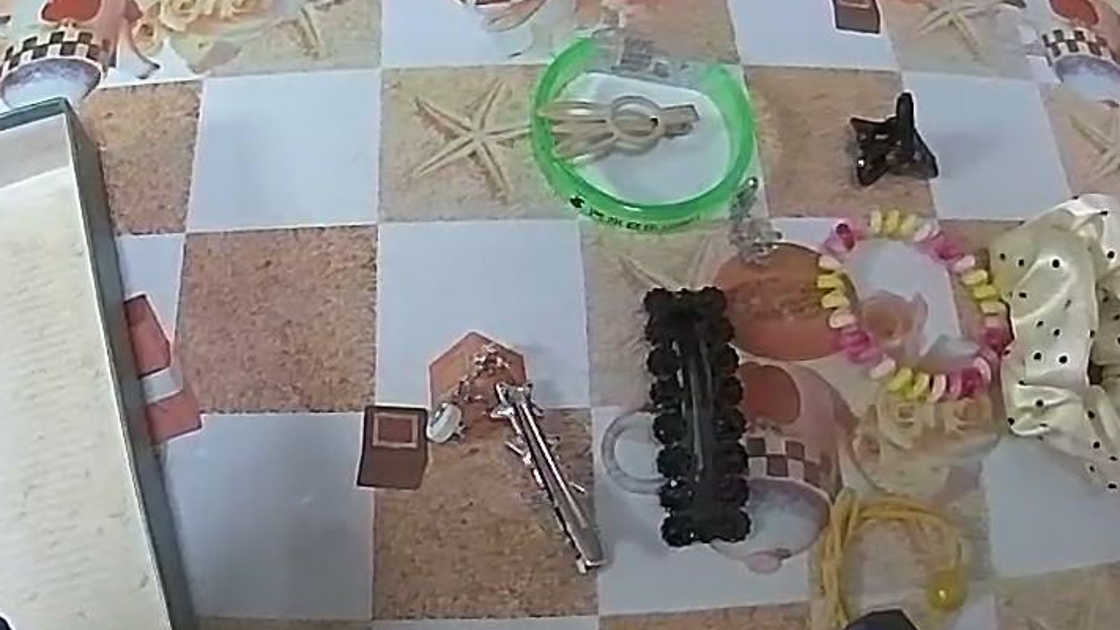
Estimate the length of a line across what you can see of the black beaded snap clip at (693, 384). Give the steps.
Physical size ≈ 8.1 cm
Opposite edges: (686, 288), (705, 544)
Apparent size = √((705 − 686)² + (544 − 288)²) = 257 px
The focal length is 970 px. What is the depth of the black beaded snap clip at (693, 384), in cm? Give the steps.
Distance from the camera = focal length × physical size / apparent size = 970 × 8.1 / 257 = 30.6 cm
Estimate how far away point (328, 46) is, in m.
0.352
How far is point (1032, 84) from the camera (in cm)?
33.2
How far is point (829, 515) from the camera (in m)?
0.281
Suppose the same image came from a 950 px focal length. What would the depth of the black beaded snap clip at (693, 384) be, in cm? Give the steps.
Distance from the camera = focal length × physical size / apparent size = 950 × 8.1 / 257 = 29.9 cm
